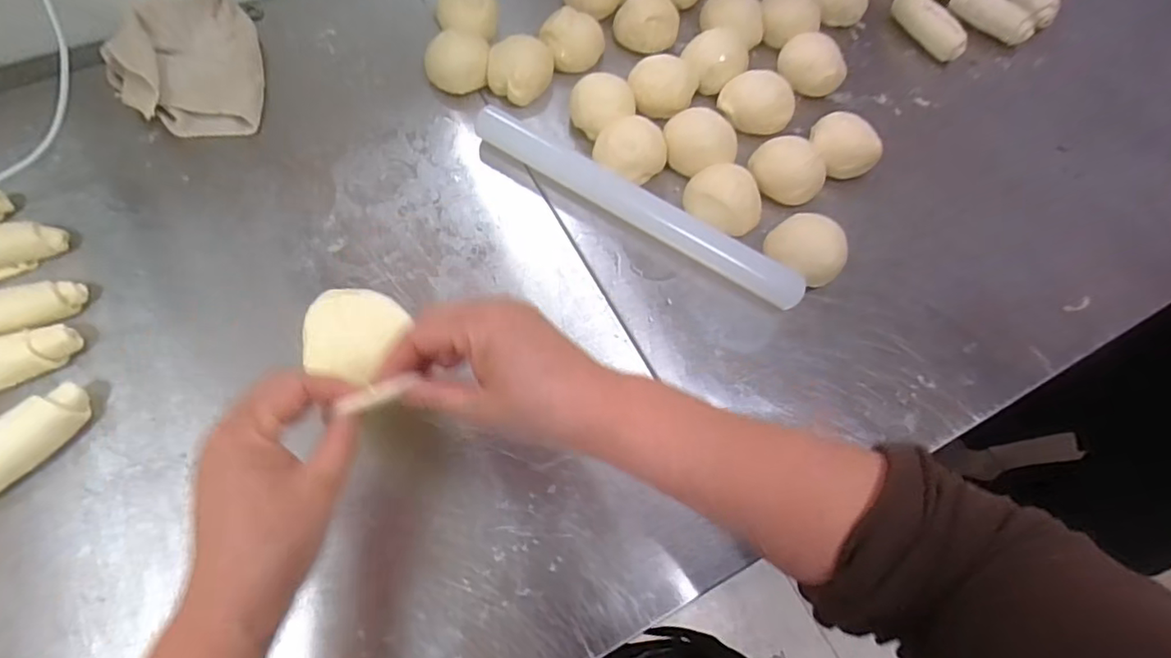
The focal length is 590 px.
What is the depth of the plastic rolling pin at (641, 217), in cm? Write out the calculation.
Endpoints: (476, 115), (802, 300)
True size ≈ 32.9 cm
Size in the image = sqrt((802 - 476)^2 + (300 - 115)^2) = 375 px
Depth = focal length * true size / size in the image = 590 * 32.9 / 375 = 51.8 cm
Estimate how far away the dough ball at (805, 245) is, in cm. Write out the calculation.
Endpoints: (779, 223), (841, 271)
True size ≈ 6.6 cm
Size in the image = sqrt((841 - 779)^2 + (271 - 223)^2) = 78 px
Depth = focal length * true size / size in the image = 590 * 6.6 / 78 = 49.9 cm
